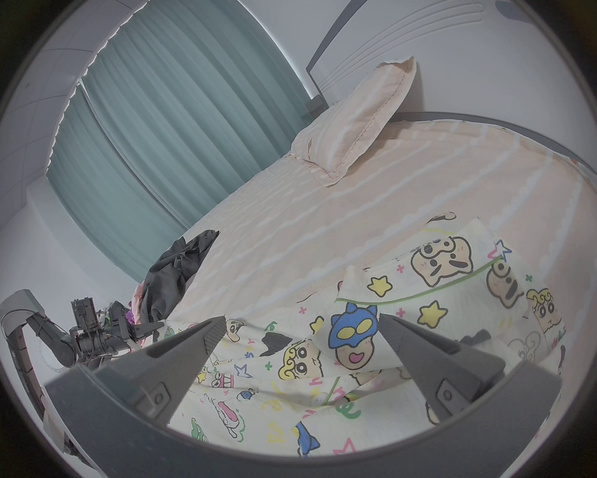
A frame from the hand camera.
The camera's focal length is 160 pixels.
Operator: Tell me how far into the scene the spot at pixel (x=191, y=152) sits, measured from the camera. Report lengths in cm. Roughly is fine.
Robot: 118 centimetres
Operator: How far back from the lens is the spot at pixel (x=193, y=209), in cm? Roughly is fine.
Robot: 146 centimetres
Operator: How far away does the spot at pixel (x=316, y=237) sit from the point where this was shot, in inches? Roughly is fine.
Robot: 10 inches
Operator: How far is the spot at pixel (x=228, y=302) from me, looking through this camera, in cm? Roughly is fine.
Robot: 27 centimetres
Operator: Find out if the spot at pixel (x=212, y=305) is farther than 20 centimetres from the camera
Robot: Yes
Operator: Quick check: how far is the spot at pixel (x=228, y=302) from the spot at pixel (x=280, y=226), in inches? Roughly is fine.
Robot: 7 inches
